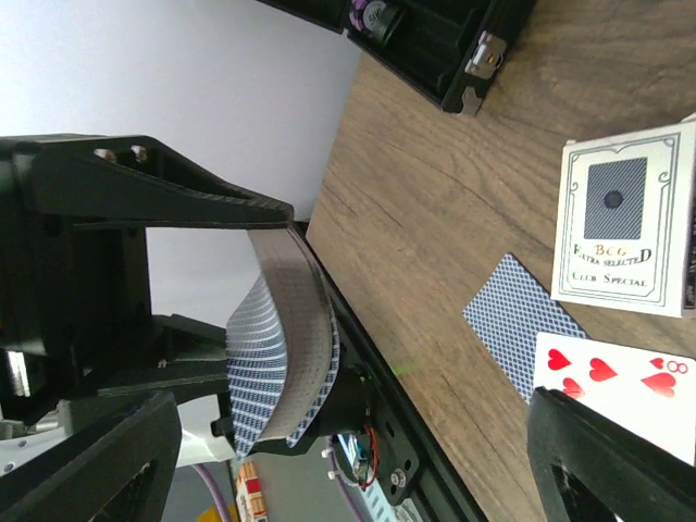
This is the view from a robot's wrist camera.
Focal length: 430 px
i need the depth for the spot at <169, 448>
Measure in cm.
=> 9.0 cm
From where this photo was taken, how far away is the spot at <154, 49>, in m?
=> 0.460 m
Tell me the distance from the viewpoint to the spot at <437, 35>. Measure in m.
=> 0.349 m
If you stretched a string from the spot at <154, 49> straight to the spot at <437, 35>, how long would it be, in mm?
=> 309 mm
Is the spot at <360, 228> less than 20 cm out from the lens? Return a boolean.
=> false
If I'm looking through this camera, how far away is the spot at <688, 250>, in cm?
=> 18.8 cm
